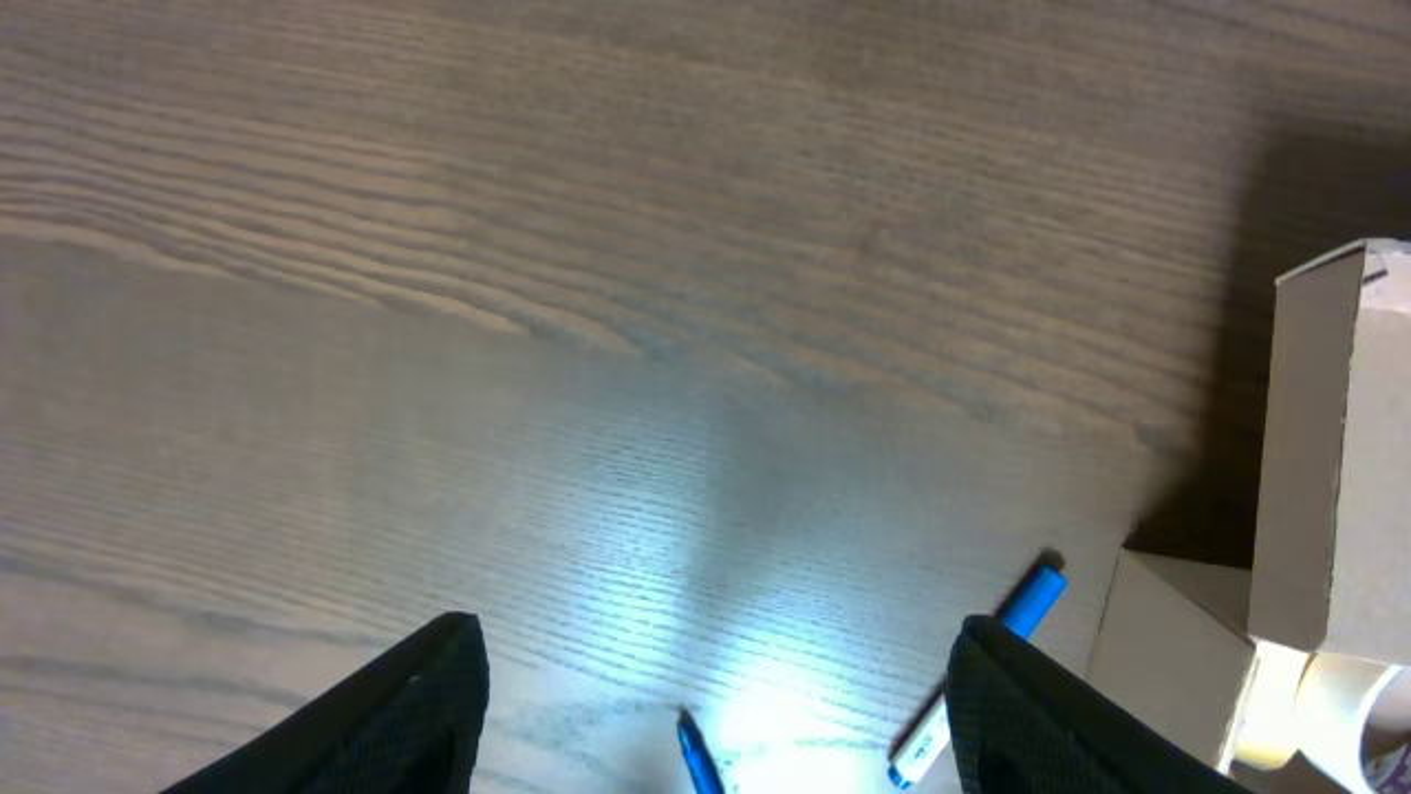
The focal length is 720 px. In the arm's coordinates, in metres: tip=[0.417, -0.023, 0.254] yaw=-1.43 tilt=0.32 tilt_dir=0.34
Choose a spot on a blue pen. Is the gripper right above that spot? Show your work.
Blue pen: at (693, 742)
Where the gripper would land: (743, 393)
Gap right in the image ≈ -0.023 m
Gap up in the image ≈ -0.191 m
Image right, in the arm's axes = (cos(yaw), sin(yaw)) = (cos(-1.43), sin(-1.43)) = (0.140, -0.990)
Image up, in the arm's axes = (-sin(yaw), cos(yaw)) = (0.990, 0.140)
Move = gap right × image right + gap up × image up = -0.023 × (0.140, -0.990) + (-0.191) × (0.990, 0.140) = (-0.192, -0.004) m
New position = tip + move = (0.417, -0.023) + (-0.192, -0.004) = (0.225, -0.027) m
Length of the move = √((-0.192)² + (-0.004)²) = 0.192 m
Lined up (within 0.02 m)? 0.192 ≥ 0.02, so no
